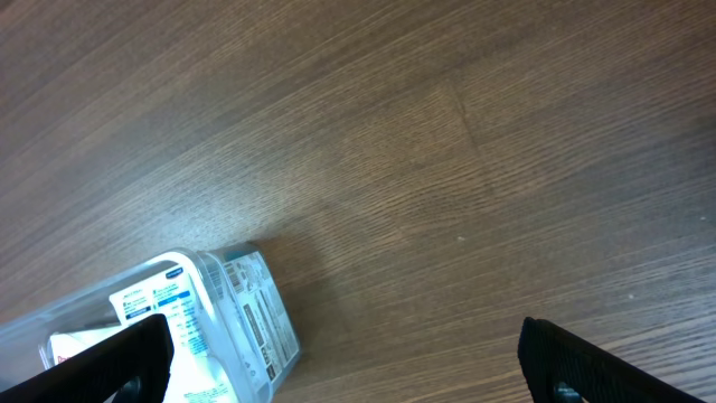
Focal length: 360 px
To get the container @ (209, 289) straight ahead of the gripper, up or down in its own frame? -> down
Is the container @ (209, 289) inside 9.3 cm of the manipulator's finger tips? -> nope
